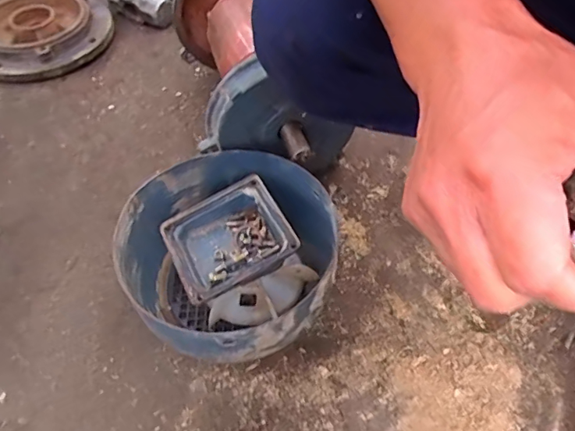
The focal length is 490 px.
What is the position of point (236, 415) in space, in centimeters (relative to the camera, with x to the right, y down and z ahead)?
(-5.0, 19.4, 46.4)

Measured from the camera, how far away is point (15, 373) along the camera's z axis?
1.654ft

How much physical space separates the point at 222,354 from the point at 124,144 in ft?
1.307

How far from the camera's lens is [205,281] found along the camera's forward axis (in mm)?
505

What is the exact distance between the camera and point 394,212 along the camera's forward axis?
60.8 centimetres

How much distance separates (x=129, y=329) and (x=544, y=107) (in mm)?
470

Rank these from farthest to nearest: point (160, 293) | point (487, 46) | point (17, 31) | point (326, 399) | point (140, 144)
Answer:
1. point (17, 31)
2. point (140, 144)
3. point (160, 293)
4. point (326, 399)
5. point (487, 46)

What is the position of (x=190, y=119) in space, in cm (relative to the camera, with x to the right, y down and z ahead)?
(-14.3, -14.1, 72.8)

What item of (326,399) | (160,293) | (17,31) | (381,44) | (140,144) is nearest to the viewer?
(381,44)

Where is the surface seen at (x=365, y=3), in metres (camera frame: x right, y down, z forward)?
(0.051, -0.139, 0.324)

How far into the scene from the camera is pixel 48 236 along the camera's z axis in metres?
0.611

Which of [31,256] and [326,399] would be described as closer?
[326,399]

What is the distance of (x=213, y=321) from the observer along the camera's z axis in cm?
51.8

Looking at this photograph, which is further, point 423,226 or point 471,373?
point 471,373

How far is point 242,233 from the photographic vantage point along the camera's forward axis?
0.542m

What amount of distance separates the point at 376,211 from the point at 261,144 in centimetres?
16.7

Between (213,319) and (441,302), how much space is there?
249 mm

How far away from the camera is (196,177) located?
0.562 m

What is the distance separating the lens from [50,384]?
49.0 cm

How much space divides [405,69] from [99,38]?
0.709 meters

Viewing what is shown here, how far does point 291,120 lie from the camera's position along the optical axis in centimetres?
54.4

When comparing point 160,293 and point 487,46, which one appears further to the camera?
point 160,293

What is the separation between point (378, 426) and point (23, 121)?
2.137 ft
